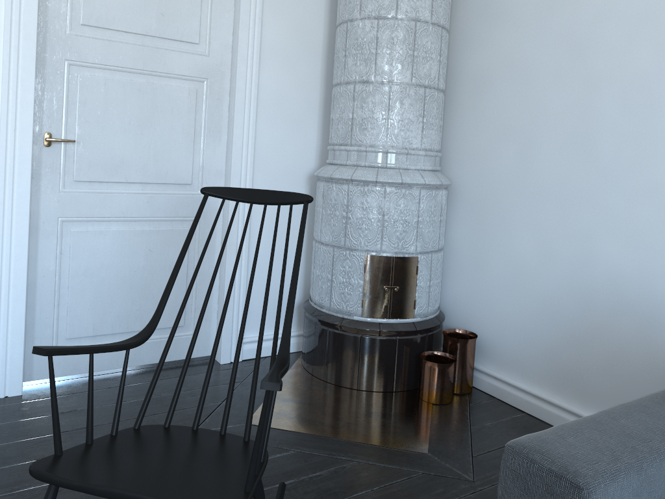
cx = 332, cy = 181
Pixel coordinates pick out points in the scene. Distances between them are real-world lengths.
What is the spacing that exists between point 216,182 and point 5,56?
3.65ft

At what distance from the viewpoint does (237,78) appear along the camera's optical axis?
116 inches

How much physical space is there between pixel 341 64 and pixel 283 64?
36cm

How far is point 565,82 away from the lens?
2557mm

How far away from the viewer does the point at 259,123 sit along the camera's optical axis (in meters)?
3.07

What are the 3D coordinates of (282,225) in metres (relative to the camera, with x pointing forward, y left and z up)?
(3.19, 0.28, -0.25)

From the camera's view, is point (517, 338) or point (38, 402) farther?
point (517, 338)

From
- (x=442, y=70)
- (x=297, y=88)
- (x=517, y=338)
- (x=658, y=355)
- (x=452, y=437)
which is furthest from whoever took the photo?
(x=297, y=88)

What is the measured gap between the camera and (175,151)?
289 centimetres

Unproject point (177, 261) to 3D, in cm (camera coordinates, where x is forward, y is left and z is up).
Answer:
(179, 49, -25)

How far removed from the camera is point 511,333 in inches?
109

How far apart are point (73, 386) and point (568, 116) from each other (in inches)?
101

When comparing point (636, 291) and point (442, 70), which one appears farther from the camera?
point (442, 70)

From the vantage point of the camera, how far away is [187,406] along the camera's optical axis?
8.21 ft

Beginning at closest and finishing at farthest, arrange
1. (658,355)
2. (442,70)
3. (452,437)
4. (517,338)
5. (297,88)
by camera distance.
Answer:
(658,355) < (452,437) < (517,338) < (442,70) < (297,88)

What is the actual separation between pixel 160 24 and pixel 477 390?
7.91 feet

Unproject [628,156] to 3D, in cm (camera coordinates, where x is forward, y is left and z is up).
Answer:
(231, -119, 10)

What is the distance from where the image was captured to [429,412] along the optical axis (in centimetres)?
259

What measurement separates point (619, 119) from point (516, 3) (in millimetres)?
815

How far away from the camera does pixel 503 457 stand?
1.36 metres

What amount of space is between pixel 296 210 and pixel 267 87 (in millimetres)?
702

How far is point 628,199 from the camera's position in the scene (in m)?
2.30

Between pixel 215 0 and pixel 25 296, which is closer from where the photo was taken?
pixel 25 296
